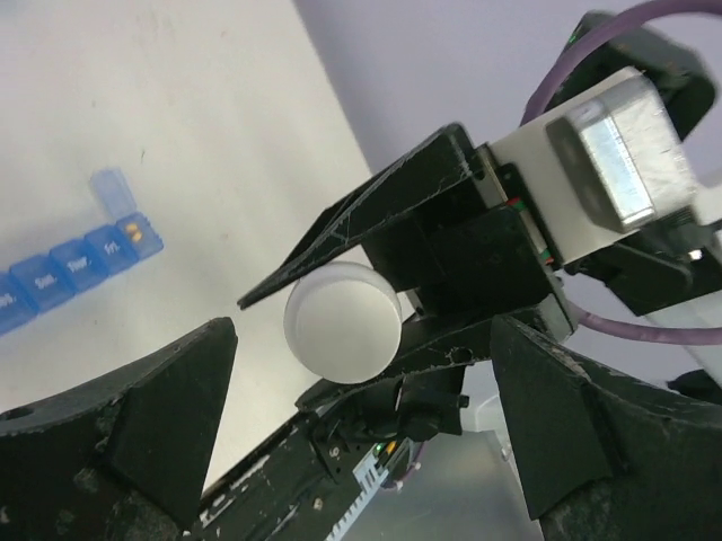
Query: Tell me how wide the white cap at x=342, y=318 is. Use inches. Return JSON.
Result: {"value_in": 1.8}
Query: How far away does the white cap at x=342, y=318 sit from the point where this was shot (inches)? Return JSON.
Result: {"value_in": 6.5}
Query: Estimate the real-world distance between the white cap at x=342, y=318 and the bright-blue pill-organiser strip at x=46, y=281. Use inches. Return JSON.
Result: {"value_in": 10.8}
